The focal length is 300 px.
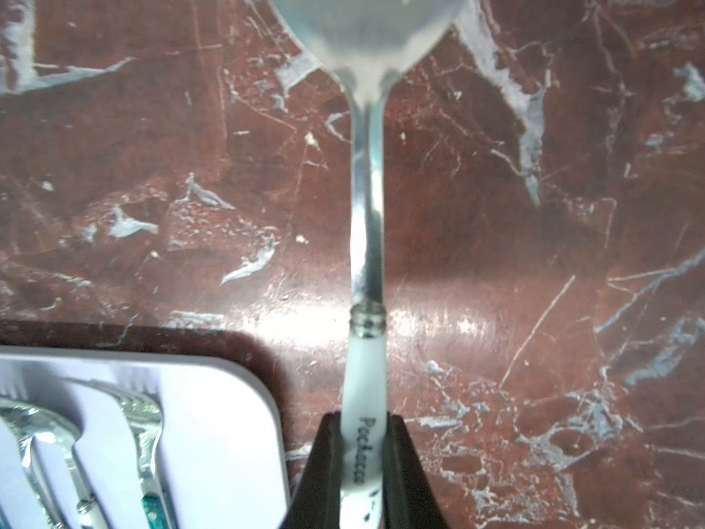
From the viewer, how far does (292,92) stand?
11.6 cm

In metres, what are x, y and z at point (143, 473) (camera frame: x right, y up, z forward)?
(-0.134, -0.126, 0.199)

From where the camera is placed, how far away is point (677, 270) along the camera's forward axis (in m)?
0.12

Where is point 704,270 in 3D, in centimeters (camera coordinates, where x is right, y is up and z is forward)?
(14.3, -0.2, 11.4)

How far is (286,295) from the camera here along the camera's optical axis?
0.479 ft

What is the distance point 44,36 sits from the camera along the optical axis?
124 millimetres

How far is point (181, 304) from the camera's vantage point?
15.7cm

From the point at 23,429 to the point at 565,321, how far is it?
320mm

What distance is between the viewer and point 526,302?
0.424 ft

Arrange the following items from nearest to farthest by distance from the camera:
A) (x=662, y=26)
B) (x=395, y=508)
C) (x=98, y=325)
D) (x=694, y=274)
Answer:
(x=395, y=508) < (x=662, y=26) < (x=694, y=274) < (x=98, y=325)

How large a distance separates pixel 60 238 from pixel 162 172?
0.230 ft

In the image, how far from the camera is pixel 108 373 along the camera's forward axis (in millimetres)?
175

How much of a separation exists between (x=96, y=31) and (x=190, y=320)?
12.1 cm

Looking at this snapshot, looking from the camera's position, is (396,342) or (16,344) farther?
(16,344)

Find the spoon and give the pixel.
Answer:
(367, 206)

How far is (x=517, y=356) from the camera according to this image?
138 millimetres

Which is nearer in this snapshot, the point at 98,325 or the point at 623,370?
the point at 623,370

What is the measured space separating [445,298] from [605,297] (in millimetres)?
67
